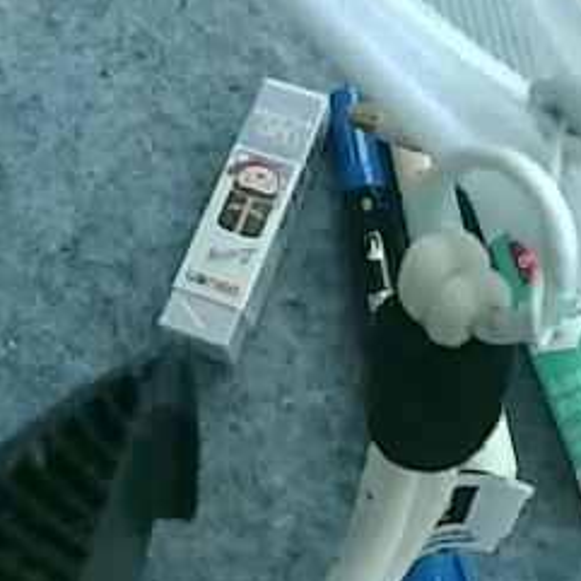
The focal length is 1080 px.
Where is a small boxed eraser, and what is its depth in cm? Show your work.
Location: (225, 278)
Edges: (196, 348), (300, 89)
Size in pixels = sqrt((300 - 196)^2 + (348 - 89)^2) = 279 px
True size ≈ 6.1 cm
Depth = focal length * true size / size in pixels = 1080 * 6.1 / 279 = 23.6 cm
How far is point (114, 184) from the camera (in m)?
0.246
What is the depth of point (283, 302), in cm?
23.5
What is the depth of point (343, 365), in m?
0.229
